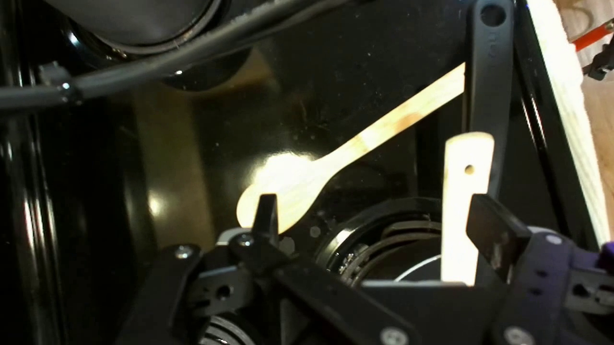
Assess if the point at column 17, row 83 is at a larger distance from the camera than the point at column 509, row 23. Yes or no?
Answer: yes
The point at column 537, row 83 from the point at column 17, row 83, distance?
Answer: 55.6 cm
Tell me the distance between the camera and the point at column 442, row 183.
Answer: 35.2 cm
